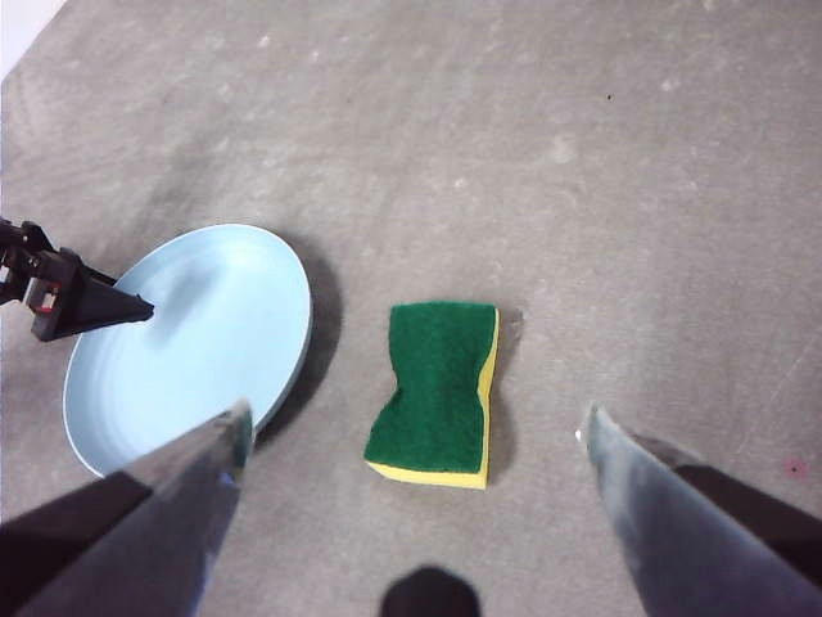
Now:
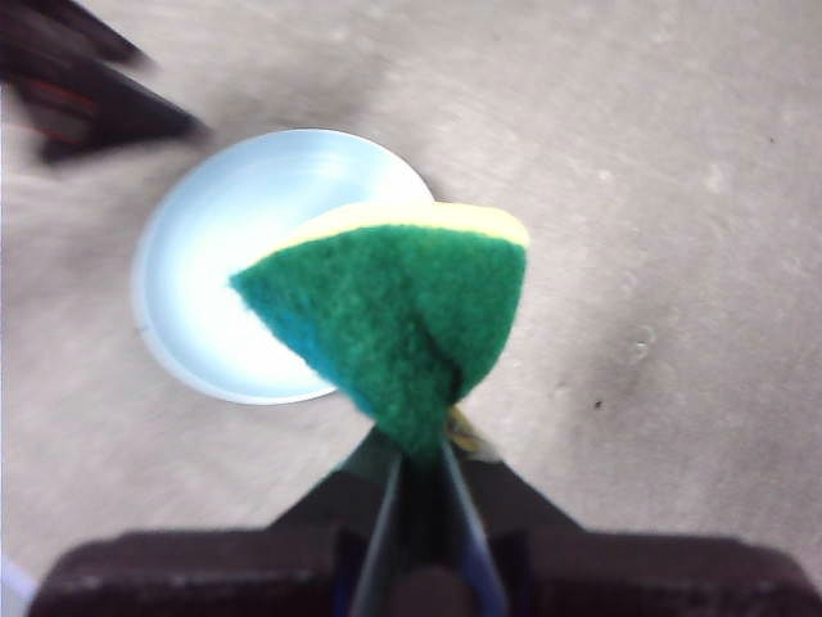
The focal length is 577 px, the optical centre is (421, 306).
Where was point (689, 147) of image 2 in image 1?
[531, 130]
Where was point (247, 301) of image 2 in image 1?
moved
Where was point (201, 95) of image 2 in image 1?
[117, 234]
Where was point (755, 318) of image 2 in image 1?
[621, 264]
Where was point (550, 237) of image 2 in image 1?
[418, 253]
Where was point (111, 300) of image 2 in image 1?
[57, 430]
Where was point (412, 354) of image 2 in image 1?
moved
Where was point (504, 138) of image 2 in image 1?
[367, 181]
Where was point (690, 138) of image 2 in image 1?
[531, 122]
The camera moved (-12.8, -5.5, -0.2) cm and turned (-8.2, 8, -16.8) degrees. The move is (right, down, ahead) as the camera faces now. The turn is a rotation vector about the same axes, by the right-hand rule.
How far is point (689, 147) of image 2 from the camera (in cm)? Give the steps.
Match in image 1: (531, 130)
Lens distortion: small
With the camera's turn undone = (531, 130) rotated by (8.2, -8, 16.8) degrees = (513, 71)
Disparity in x = 513 − 689 = -176 px
Pixels from centre = 513 − 421 = 92 px
Depth = (focal length × move right − pixels from centre × move ahead) / disparity = (577 × (-12.8) − 92 × (-0.2)) / (-176) = (-7385.6 − (-18.4)) / (-176) = -7367.2 / (-176) = 41.9 cm
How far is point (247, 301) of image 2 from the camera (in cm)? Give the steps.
Match in image 1: it moved, so can't triangulate
Depth by eye ≈ 11.0 cm
